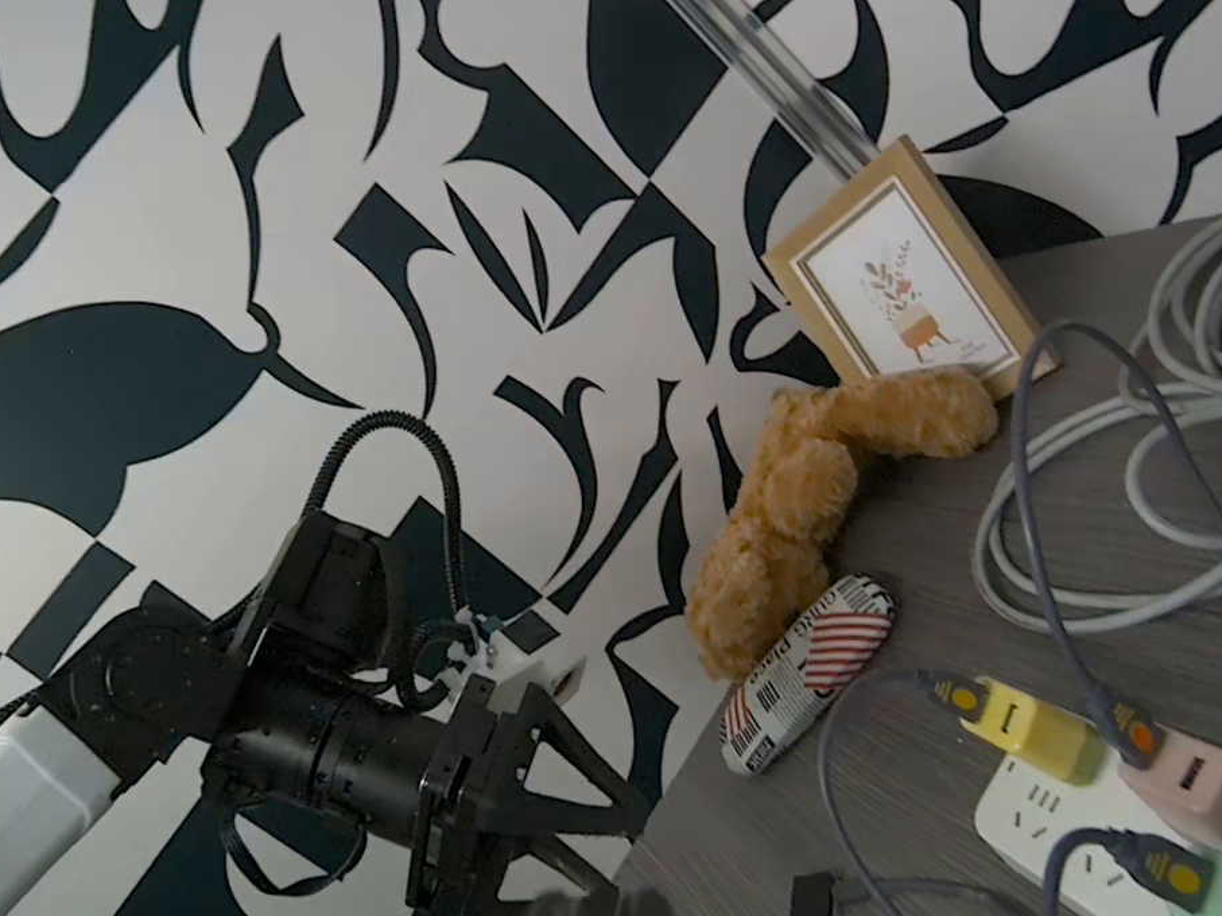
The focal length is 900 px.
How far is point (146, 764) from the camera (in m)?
0.406
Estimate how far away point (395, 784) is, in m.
0.423
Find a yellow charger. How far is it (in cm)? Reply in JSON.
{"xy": [1009, 721], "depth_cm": 41.1}
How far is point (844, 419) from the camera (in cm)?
69.7
